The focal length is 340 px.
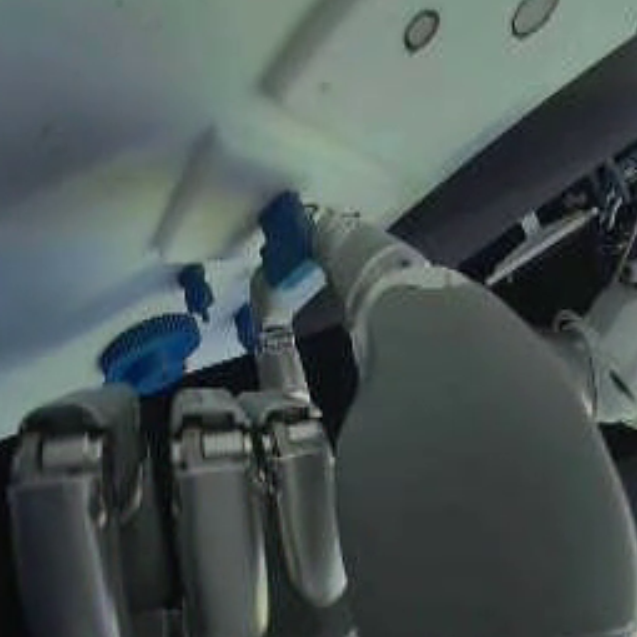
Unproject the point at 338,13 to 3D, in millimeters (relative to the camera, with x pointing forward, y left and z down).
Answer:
(75, -4, -63)

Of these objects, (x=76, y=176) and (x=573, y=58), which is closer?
(x=76, y=176)

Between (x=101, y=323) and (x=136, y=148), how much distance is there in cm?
9.1

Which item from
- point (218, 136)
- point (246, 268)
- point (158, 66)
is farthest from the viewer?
point (246, 268)

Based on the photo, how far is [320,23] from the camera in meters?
0.077

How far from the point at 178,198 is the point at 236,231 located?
0.030 m

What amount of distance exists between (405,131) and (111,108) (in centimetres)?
11.0

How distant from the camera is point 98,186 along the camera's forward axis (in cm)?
8.5

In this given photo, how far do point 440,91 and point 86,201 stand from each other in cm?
12.7

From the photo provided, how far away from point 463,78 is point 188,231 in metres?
0.115

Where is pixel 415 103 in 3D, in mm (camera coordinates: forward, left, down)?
(119, -36, -68)

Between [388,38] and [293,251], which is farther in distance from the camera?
[293,251]

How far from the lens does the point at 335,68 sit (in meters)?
0.088

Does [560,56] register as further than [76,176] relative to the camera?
Yes

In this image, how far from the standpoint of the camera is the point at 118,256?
0.117m

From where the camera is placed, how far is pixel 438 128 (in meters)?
0.143

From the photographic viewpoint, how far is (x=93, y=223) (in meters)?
0.095

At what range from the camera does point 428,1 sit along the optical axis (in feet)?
0.253

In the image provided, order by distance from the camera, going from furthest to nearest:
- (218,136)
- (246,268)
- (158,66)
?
(246,268) → (218,136) → (158,66)

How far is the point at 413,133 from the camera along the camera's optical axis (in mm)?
138

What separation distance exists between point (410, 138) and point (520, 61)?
58 millimetres

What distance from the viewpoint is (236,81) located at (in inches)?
3.31

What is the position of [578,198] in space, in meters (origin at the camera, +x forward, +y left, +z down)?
(1.106, -1.054, -0.424)
